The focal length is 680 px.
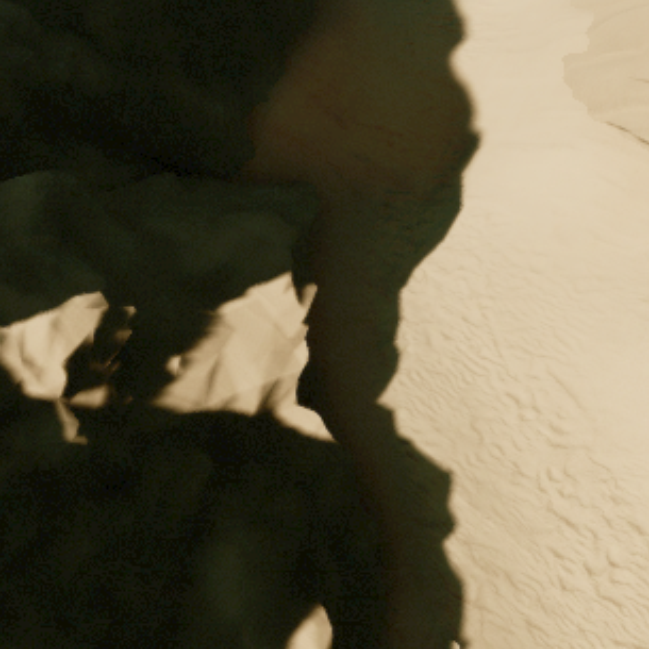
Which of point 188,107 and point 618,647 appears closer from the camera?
point 618,647

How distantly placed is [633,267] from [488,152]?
18.0ft

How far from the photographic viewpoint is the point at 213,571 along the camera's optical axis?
12.0 m

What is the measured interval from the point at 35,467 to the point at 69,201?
7.84m

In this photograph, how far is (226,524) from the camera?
1260 cm

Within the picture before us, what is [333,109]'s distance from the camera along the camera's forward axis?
22902 millimetres

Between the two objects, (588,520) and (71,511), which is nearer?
(71,511)

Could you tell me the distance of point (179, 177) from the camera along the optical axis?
21.0 m

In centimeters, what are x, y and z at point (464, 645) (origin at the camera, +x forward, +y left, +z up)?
(1435, -235, -565)

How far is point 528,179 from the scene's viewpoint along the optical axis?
20.1m

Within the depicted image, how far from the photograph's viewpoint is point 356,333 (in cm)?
1867

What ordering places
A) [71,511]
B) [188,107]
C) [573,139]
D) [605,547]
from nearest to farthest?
1. [71,511]
2. [605,547]
3. [573,139]
4. [188,107]

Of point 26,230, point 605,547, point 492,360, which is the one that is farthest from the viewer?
point 492,360

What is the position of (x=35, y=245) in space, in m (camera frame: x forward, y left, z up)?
(14.10, 6.38, 1.71)

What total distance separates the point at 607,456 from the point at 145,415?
9877 millimetres

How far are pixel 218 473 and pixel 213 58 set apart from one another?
14.9m

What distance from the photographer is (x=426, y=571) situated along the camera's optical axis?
15.2m

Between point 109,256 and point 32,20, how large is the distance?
10.6m

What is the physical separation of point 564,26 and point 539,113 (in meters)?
3.04

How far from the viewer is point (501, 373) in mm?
17869

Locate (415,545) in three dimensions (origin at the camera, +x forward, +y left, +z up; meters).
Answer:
(15.54, -1.68, -4.34)

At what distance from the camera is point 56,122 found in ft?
67.0

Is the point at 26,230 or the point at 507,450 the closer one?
the point at 26,230
